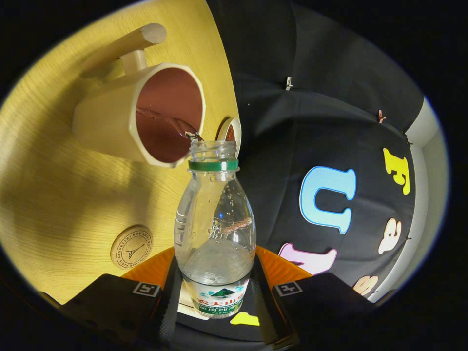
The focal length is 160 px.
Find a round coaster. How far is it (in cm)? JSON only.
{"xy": [131, 246], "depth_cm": 22.2}
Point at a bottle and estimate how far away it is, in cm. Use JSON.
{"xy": [213, 227], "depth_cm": 9.3}
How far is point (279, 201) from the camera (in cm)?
60.4
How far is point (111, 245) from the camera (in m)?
0.181
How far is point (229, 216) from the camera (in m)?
0.095
